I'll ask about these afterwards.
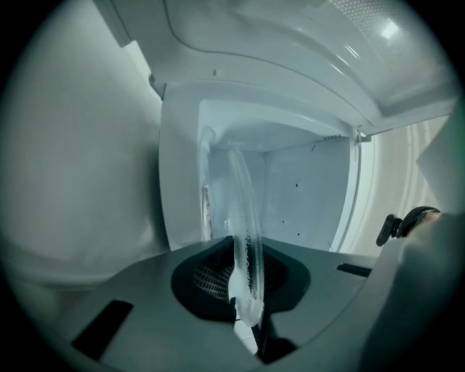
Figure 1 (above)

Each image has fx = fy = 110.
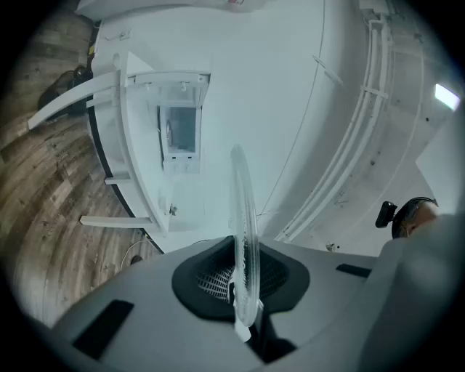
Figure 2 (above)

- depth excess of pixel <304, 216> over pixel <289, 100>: 35.5 in.
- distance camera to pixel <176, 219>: 58.0 in.
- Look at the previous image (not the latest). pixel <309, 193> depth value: 7.0 in.
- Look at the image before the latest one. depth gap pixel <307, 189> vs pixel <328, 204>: 1.9 in.
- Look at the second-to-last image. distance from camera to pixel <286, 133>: 5.4 in.
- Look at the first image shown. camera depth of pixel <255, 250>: 3.2 in.
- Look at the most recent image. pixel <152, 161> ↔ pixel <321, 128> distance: 76.4 in.
